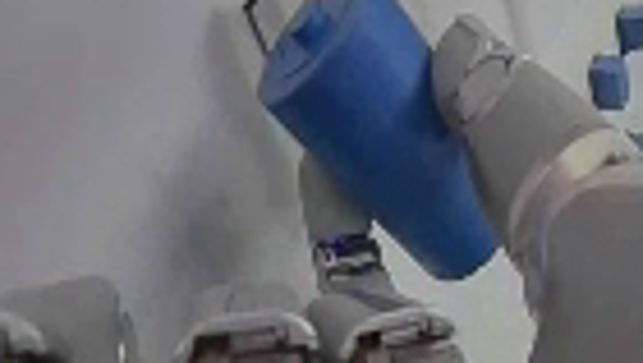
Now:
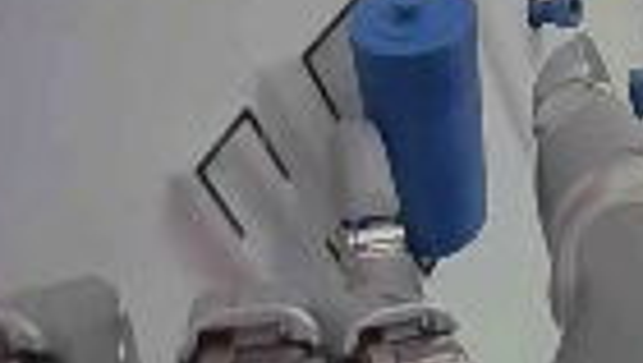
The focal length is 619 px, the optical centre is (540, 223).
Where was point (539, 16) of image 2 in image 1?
out of view
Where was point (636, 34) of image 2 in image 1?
out of view
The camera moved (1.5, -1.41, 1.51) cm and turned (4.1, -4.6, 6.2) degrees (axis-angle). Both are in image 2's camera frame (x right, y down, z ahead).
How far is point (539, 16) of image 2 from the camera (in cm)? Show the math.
Match in image 1: out of view, so can't triangulate
Depth ≈ 25.1 cm
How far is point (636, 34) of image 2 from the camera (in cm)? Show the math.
Match in image 1: out of view, so can't triangulate
Depth ≈ 36.0 cm
